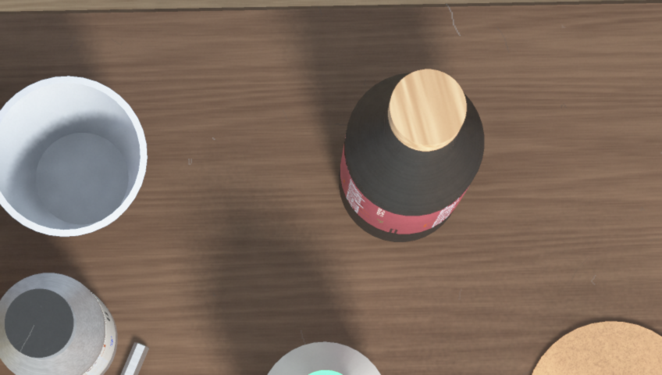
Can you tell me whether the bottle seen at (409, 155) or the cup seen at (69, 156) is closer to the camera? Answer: The bottle, I think.
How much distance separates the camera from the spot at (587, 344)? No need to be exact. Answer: It's roughly 44 inches from the lens.
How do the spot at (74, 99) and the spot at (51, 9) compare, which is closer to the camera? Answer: The spot at (74, 99) is the nearer one.
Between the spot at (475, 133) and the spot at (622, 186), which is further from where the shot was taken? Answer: That would be the spot at (622, 186).
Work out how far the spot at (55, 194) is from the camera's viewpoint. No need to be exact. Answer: It's about 44 inches away.
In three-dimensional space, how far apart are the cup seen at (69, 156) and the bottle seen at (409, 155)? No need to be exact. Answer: That's roughly 10 inches.
